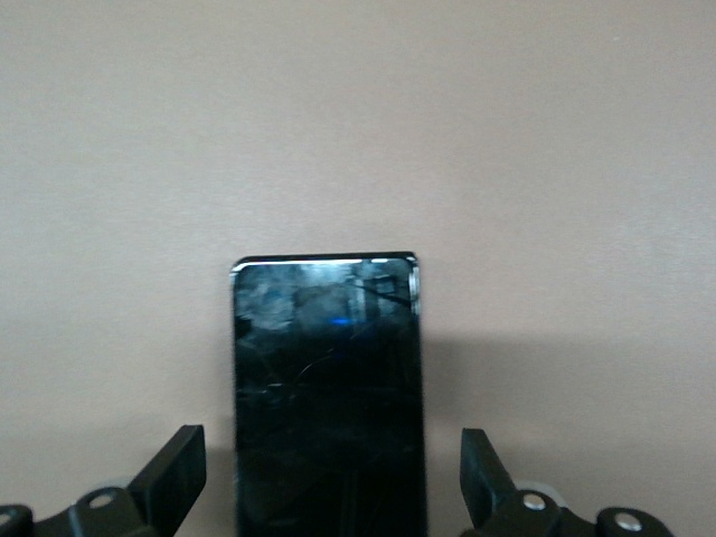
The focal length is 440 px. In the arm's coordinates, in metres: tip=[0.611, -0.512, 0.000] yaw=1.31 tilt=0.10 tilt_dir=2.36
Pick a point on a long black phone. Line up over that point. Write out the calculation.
Long black phone: at (328, 369)
Going straight down, the gripper lands at: (334, 437)
Offset right in the image ≈ -0.002 m
Offset up in the image ≈ 0.027 m
Image right, in the arm's axes = (cos(yaw), sin(yaw)) = (cos(1.31), sin(1.31)) = (0.258, 0.966)
Image up, in the arm's axes = (-sin(yaw), cos(yaw)) = (-0.966, 0.258)
Move = offset right × image right + offset up × image up = -0.002 × (0.258, 0.966) + 0.027 × (-0.966, 0.258) = (-0.027, 0.005) m
Goal = tip + move = (0.611, -0.512) + (-0.027, 0.005) = (0.584, -0.507) m
Distance to move = √((-0.027)² + 0.005²) = 0.027 m
Already lined up (within 0.02 m)? 0.027 ≥ 0.02, so no
